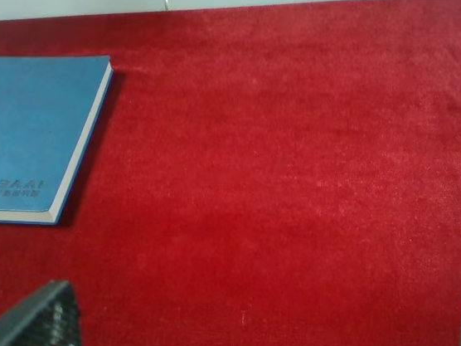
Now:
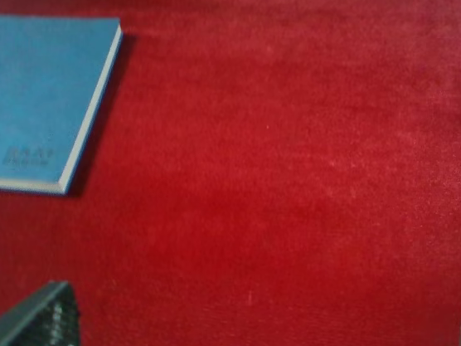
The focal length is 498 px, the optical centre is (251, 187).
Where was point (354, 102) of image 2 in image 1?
[338, 126]
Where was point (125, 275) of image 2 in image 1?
[116, 301]
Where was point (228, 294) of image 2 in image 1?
[221, 314]
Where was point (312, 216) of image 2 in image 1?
[303, 235]
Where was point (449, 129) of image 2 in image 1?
[432, 147]
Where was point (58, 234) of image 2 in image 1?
[48, 263]
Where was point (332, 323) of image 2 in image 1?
[327, 339]
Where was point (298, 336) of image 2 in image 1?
out of view
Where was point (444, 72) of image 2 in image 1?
[423, 96]
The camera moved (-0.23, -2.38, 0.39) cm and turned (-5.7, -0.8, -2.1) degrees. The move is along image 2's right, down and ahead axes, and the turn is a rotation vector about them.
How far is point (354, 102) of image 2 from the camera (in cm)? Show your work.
Match in image 1: (338, 126)
Lens distortion: small
Without the rotation = (338, 126) rotated by (5.7, 0.8, 2.1) degrees = (350, 78)
Shift in y = 78 - 102 = -24 px
Pixels from centre = 78 - 187 = -109 px
Depth = (focal length * move down - pixels from centre * move ahead) / shift = (498 * (-2.38) - (-109) * 0.39) / (-24) = (-1185.24 - (-42.51)) / (-24) = -1142.73 / (-24) = 47.6 cm
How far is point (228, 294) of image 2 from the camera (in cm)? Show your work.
Match in image 1: (221, 314)
Lens distortion: small
Without the rotation = (221, 314) rotated by (5.7, 0.8, 2.1) degrees = (225, 261)
Shift in y = 261 - 294 = -33 px
Pixels from centre = 261 - 187 = 74 px
Depth = (focal length * move down - pixels from centre * move ahead) / shift = (498 * (-2.38) - 74 * 0.39) / (-33) = (-1185.24 - 28.86) / (-33) = -1214.1 / (-33) = 36.8 cm
